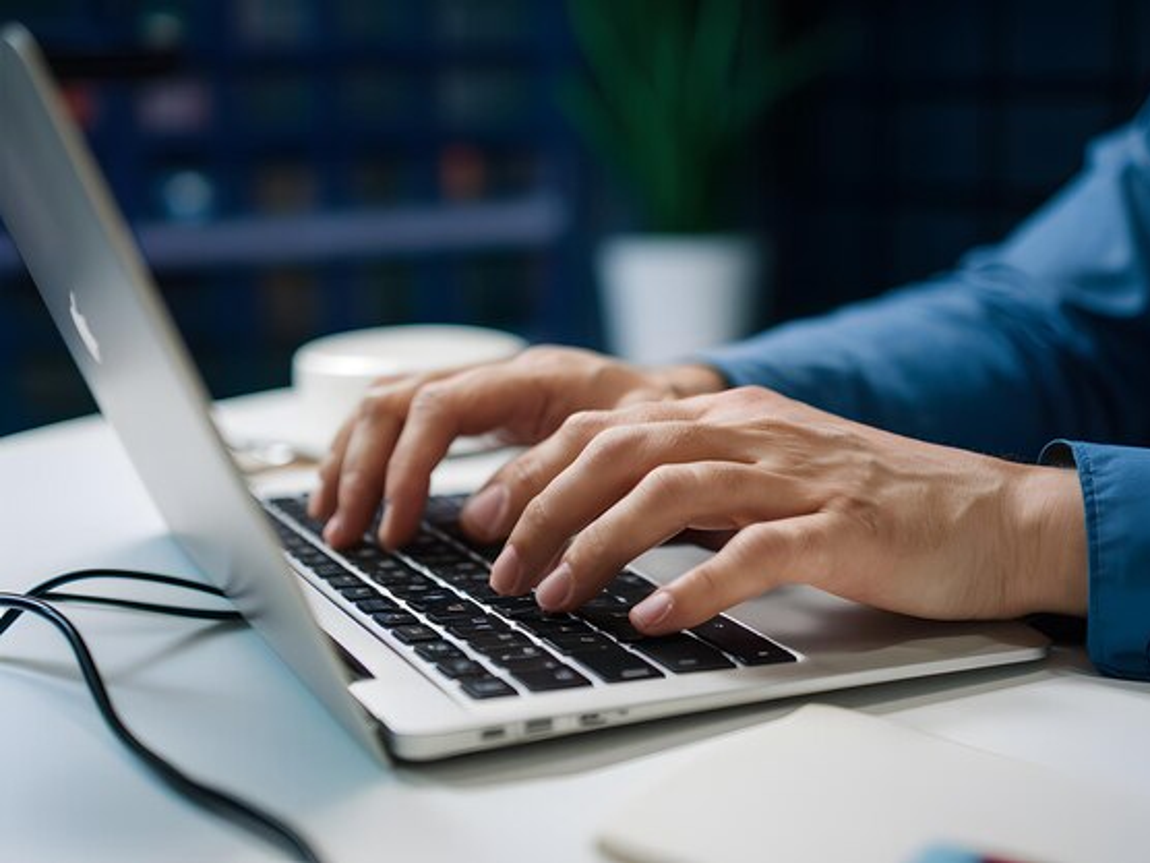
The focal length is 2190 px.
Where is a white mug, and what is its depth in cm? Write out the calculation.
Position in the image: (373, 361)
Opposite edges: (296, 398), (511, 334)
Apparent size = sqrt((511 - 296)^2 + (398 - 334)^2) = 224 px
True size ≈ 10.7 cm
Depth = focal length * true size / apparent size = 2190 * 10.7 / 224 = 104.6 cm
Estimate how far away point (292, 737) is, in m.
0.650
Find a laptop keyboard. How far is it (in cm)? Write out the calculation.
Position in the image: (495, 623)
Opposite edges: (284, 549), (793, 661)
Apparent size = sqrt((793 - 284)^2 + (661 - 549)^2) = 521 px
True size ≈ 16.6 cm
Depth = focal length * true size / apparent size = 2190 * 16.6 / 521 = 69.8 cm
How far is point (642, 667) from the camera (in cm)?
65.9
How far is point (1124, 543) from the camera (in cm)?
71.1
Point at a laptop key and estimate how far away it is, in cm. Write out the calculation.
Position in the image: (683, 655)
Opposite edges: (636, 644), (731, 663)
Apparent size = sqrt((731 - 636)^2 + (663 - 644)^2) = 97 px
True size ≈ 3.0 cm
Depth = focal length * true size / apparent size = 2190 * 3.0 / 97 = 67.7 cm
